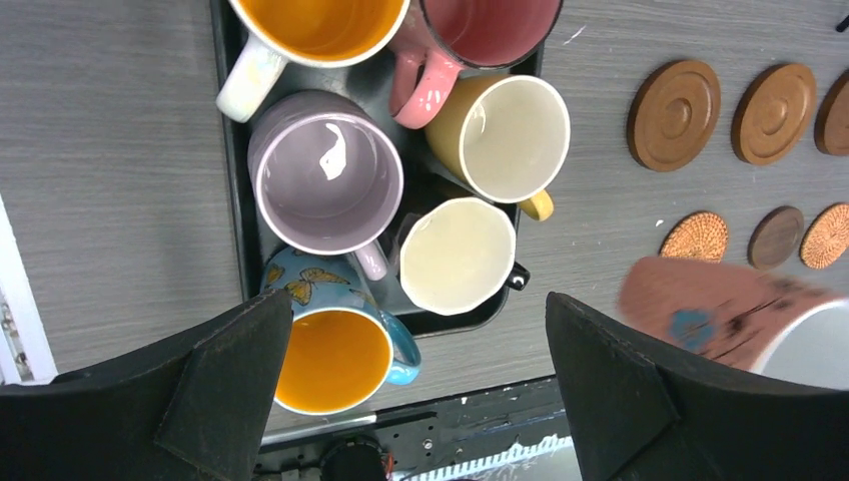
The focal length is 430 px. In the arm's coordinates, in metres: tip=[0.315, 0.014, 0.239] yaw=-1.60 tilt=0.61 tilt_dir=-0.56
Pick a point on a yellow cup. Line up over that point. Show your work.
Yellow cup: at (500, 129)
Going straight down, the gripper lands at: (328, 173)
Offset right in the image ≈ 0.122 m
Offset up in the image ≈ 0.036 m
Image right, in the arm's axes = (cos(yaw), sin(yaw)) = (cos(-1.60), sin(-1.60)) = (-0.029, -1.000)
Image up, in the arm's axes = (-sin(yaw), cos(yaw)) = (1.000, -0.029)
Move = offset right · image right + offset up · image up = 0.122 · (-0.029, -1.000) + 0.036 · (1.000, -0.029) = (0.032, -0.123) m
New position = tip + move = (0.315, 0.014) + (0.032, -0.123) = (0.347, -0.109) m
Length of the move = √(0.032² + (-0.123)²) = 0.127 m
Lined up before the move (within 0.02 m)? 0.127 ≥ 0.02, so no
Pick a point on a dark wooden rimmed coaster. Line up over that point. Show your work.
Dark wooden rimmed coaster: at (673, 115)
Going straight down, the gripper lands at: (328, 173)
Offset right in the image ≈ 0.346 m
Offset up in the image ≈ 0.039 m
Image right, in the arm's axes = (cos(yaw), sin(yaw)) = (cos(-1.60), sin(-1.60)) = (-0.029, -1.000)
Image up, in the arm's axes = (-sin(yaw), cos(yaw)) = (1.000, -0.029)
Move = offset right · image right + offset up · image up = 0.346 · (-0.029, -1.000) + 0.039 · (1.000, -0.029) = (0.029, -0.347) m
New position = tip + move = (0.315, 0.014) + (0.029, -0.347) = (0.344, -0.333) m
Length of the move = √(0.029² + (-0.347)²) = 0.348 m
Lined up before the move (within 0.02 m)? 0.348 ≥ 0.02, so no
